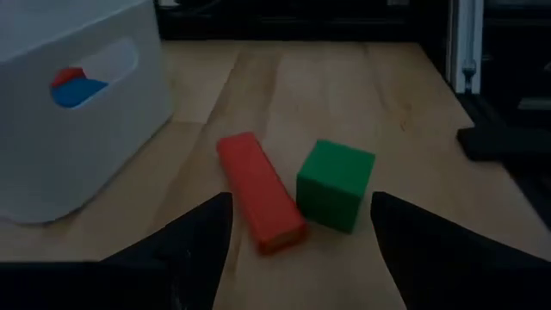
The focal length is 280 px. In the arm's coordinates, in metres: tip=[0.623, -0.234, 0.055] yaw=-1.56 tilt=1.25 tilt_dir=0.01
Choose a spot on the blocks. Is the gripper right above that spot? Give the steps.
Blocks: pixel (336, 185)
Spot straight below the gripper: (299, 255)
Offset right in the image ≈ 0.015 m
Offset up in the image ≈ 0.015 m
Image right, in the arm's axes = (cos(yaw), sin(yaw)) = (cos(-1.56), sin(-1.56)) = (0.011, -1.000)
Image up, in the arm's axes = (-sin(yaw), cos(yaw)) = (1.000, 0.011)
Move = offset right · image right + offset up · image up = 0.015 · (0.011, -1.000) + 0.015 · (1.000, 0.011) = (0.015, -0.015) m
Goal = tip + move = (0.623, -0.234) + (0.015, -0.015) = (0.638, -0.249) m
Length of the move = √(0.015² + (-0.015)²) = 0.021 m
Lined up (within 0.02 m)? 0.021 ≥ 0.02, so no
